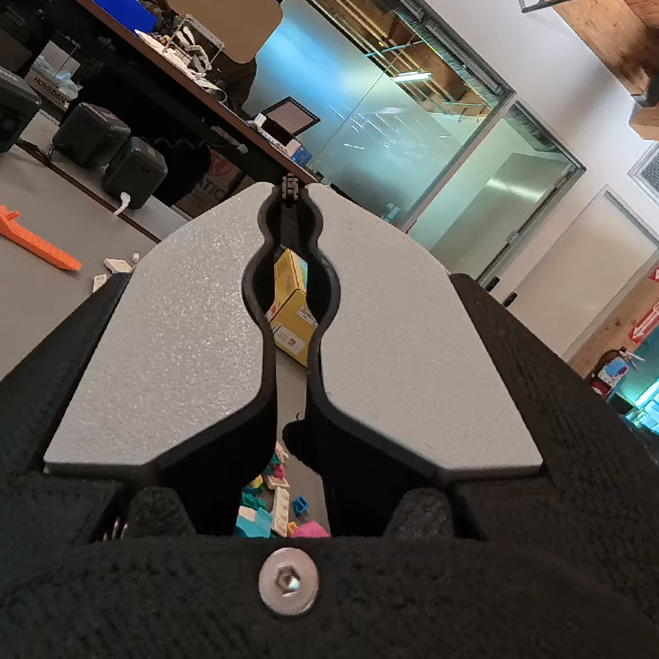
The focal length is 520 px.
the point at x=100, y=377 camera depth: 0.08 meters.
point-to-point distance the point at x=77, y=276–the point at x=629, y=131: 5.09 meters.
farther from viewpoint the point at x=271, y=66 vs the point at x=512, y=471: The point at x=271, y=66.
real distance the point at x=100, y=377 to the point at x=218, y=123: 1.82 meters.
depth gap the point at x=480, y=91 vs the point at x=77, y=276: 3.66 meters.
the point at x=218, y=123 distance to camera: 1.70 meters.
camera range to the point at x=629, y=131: 4.32 meters.
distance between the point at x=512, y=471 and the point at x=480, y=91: 4.57 meters.
